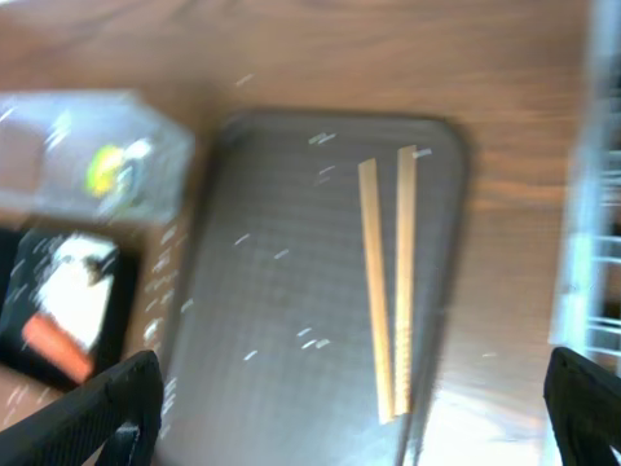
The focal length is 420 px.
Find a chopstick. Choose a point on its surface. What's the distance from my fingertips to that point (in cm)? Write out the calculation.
Where the fingertips would meet: pixel (356, 385), depth ≈ 9.5 cm
Chopstick: pixel (368, 168), depth ≈ 41.3 cm
Forward = object depth − fingertip depth = 41.3 − 9.5 = 31.8 cm
Right of the fingertips ≈ 1.1 cm
Down from the fingertips ≈ -9.6 cm
Straight-line distance = √(forward² + right² + down²) = √(31.8² + 1.1² + (-9.6)²) = 33.2 cm
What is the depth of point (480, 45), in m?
0.394
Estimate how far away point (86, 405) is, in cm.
7.3
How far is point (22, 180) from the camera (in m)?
0.607
